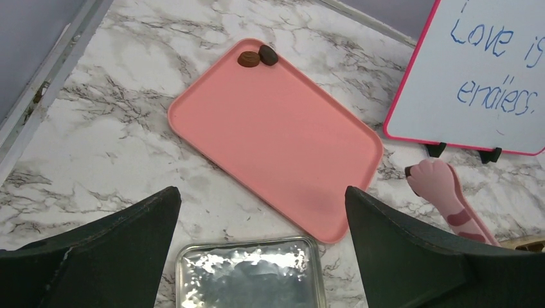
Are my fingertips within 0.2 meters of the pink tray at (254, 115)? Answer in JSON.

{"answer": false}

